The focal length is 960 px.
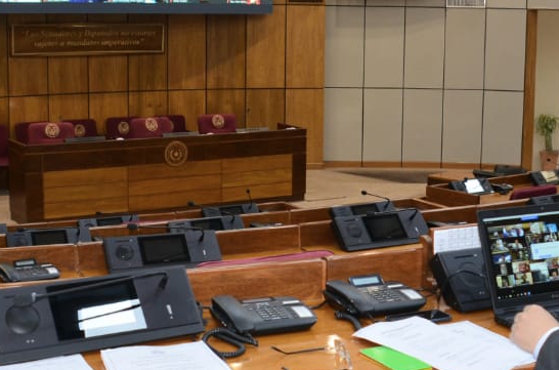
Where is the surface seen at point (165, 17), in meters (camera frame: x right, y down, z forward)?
(-1.27, -1.86, 10.63)

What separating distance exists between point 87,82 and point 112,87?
283 mm

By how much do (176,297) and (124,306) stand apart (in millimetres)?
156

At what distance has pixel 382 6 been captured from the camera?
1137cm

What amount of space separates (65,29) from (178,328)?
25.9 feet

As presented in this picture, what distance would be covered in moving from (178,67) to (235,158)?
1969 millimetres

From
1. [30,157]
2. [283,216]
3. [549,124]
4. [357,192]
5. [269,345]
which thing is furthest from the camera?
[549,124]

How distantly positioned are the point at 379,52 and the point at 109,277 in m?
9.03

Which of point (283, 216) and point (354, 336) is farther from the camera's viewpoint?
point (283, 216)

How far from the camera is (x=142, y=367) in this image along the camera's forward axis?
8.18 ft

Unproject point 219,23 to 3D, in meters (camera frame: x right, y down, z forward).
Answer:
(-0.68, -1.84, 10.86)

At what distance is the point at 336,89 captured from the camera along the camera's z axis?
1149cm

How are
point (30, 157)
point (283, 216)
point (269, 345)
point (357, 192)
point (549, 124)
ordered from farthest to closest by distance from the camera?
point (549, 124) > point (357, 192) > point (30, 157) > point (283, 216) > point (269, 345)

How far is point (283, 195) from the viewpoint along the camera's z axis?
9649mm

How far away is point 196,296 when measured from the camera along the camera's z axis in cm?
305

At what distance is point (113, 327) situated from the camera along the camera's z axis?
2.68 meters

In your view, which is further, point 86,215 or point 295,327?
point 86,215

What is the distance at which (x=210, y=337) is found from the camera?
2.79 metres

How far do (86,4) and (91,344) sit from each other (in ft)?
24.0

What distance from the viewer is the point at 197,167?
359 inches

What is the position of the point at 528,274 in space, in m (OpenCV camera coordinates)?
(0.79, 0.28, 3.05)

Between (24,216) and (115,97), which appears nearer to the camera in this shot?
(24,216)

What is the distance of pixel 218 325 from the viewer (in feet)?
9.50
